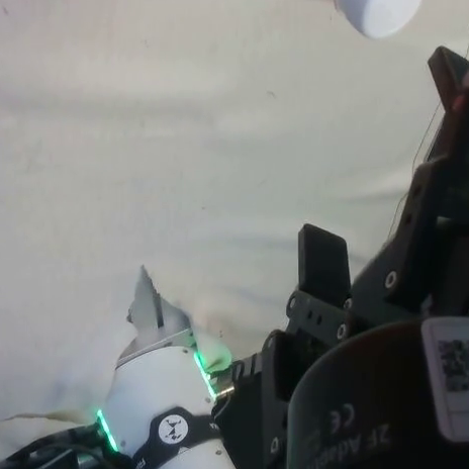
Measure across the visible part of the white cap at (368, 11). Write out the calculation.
Real span ≈ 3.0 cm
Edges: (342, 11), (415, 11)
Apparent span = 415 - 342 = 73 px
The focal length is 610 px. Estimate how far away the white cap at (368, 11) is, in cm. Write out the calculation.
Depth = focal length · real span / apparent span = 610 · 3.0 / 73 = 25.1 cm
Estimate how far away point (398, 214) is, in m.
0.97
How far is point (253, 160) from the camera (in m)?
0.67
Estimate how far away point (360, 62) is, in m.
0.64
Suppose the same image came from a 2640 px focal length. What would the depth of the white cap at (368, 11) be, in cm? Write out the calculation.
Depth = focal length · real span / apparent span = 2640 · 3.0 / 73 = 108.5 cm
